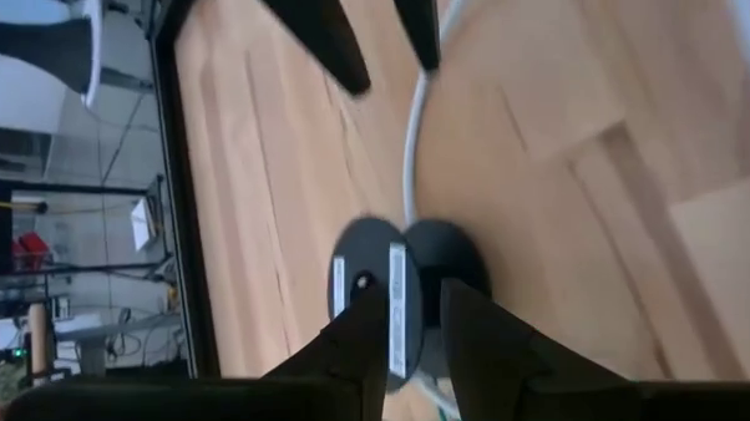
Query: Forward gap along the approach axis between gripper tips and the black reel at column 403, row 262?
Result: roughly 28 mm
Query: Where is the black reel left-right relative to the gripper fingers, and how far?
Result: 4 mm to the left
